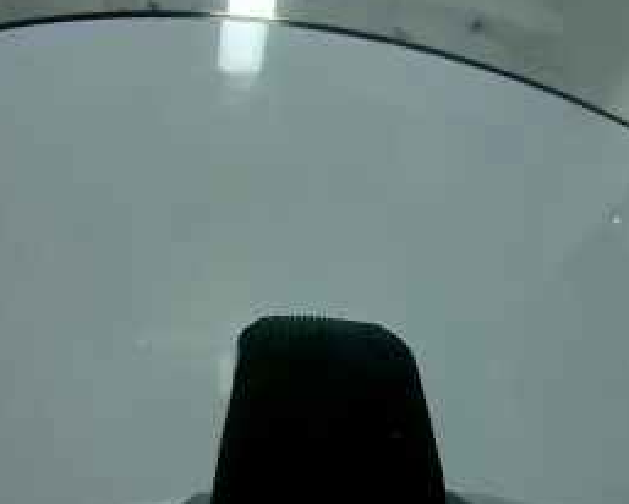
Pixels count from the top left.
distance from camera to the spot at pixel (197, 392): 0.114m
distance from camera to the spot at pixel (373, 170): 0.220m
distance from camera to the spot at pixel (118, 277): 0.139m
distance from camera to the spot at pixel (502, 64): 2.173m
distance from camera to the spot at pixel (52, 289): 0.130m
